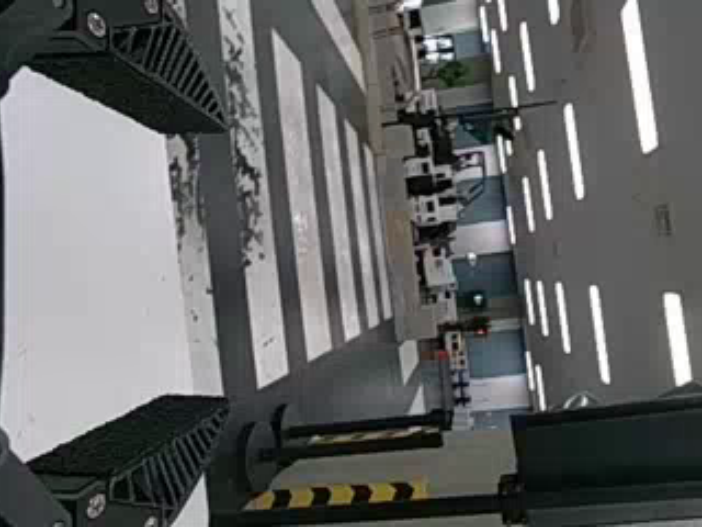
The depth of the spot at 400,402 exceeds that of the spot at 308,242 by 9 feet.
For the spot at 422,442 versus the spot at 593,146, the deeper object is the spot at 593,146.
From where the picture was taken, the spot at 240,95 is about 9 feet away.
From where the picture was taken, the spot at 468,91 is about 47 feet away.
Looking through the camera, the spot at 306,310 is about 11 feet away.
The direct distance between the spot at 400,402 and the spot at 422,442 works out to 14 feet.
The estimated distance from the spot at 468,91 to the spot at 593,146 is 33 feet.
